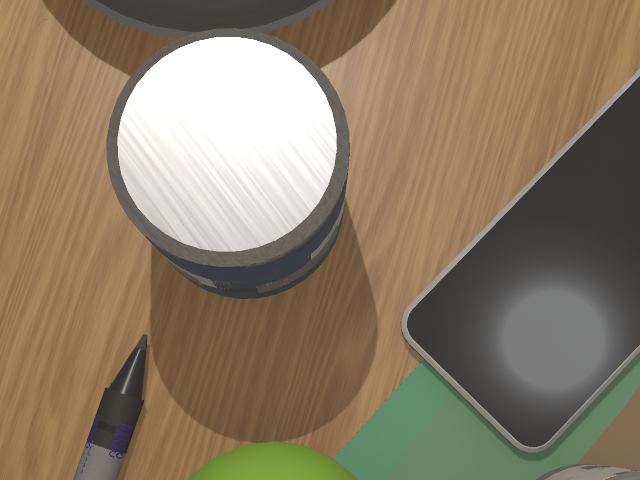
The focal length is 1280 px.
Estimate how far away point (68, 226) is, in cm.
49.3
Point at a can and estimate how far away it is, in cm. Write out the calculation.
Location: (232, 160)
Edge pixels: (107, 149), (347, 175)
Apparent span = sqrt((347 - 107)**2 + (175 - 149)**2) = 241 px
Actual span ~ 7.3 cm
Distance = focal length * actual span / apparent span = 1280 * 7.3 / 241 = 38.8 cm
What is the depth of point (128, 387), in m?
0.47
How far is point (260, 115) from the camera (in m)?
0.39
